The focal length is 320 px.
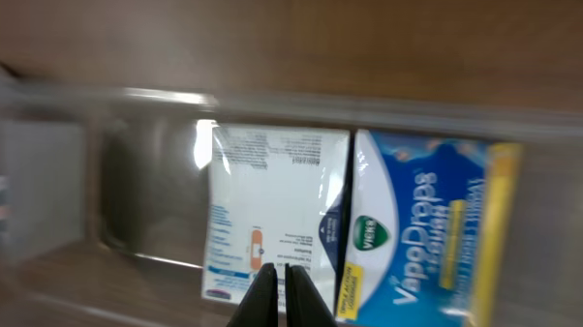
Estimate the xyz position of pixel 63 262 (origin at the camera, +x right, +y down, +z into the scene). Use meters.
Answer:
(-0.197, 0.086, 0.268)

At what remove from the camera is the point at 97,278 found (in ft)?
0.859

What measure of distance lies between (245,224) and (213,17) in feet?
0.482

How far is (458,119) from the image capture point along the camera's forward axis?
19.5 cm

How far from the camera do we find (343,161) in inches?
6.73

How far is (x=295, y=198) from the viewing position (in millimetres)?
175

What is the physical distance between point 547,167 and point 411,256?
10.3 cm

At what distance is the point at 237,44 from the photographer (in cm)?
21.9

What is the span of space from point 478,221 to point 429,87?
0.279ft

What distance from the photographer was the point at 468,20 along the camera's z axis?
0.189 meters

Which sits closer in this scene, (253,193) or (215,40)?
(253,193)

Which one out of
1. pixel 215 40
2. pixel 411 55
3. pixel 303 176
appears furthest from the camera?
pixel 215 40

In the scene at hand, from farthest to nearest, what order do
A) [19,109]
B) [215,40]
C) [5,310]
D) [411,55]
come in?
1. [5,310]
2. [19,109]
3. [215,40]
4. [411,55]

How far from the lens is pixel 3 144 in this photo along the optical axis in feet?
0.887

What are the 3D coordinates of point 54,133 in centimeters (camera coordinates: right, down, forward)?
(-19.8, -2.5, 25.8)

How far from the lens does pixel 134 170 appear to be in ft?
0.804

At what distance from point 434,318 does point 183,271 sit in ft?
0.585

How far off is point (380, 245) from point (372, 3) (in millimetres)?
149

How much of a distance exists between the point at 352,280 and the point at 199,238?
0.122 meters

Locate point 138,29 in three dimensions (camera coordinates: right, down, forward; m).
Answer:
(-0.115, -0.101, 0.234)

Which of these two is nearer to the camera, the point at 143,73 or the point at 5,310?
the point at 143,73

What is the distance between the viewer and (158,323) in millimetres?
253

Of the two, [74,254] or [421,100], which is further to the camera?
[74,254]
